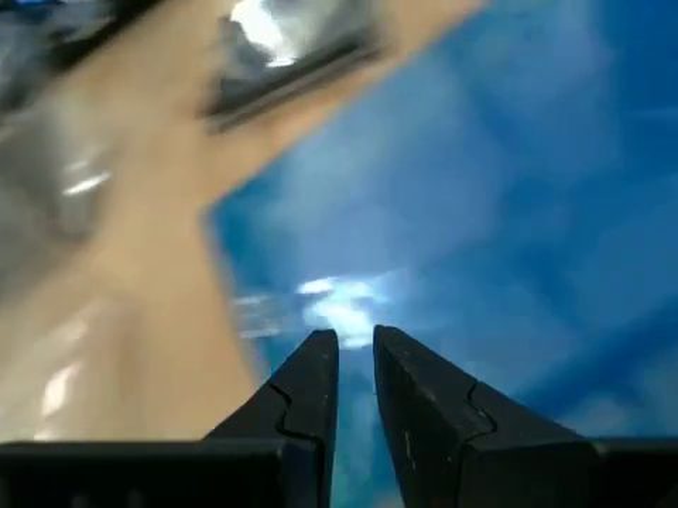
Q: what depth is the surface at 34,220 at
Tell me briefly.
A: Measured from the camera, the surface at 34,220 is 0.361 meters away.
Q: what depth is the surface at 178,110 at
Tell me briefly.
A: Measured from the camera, the surface at 178,110 is 0.351 meters away.
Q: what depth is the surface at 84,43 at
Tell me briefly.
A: Measured from the camera, the surface at 84,43 is 0.556 meters away.
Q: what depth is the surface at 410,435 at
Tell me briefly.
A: Measured from the camera, the surface at 410,435 is 0.080 meters away.
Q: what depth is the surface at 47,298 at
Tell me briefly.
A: Measured from the camera, the surface at 47,298 is 0.287 meters away.
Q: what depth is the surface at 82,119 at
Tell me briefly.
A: Measured from the camera, the surface at 82,119 is 0.445 meters away.
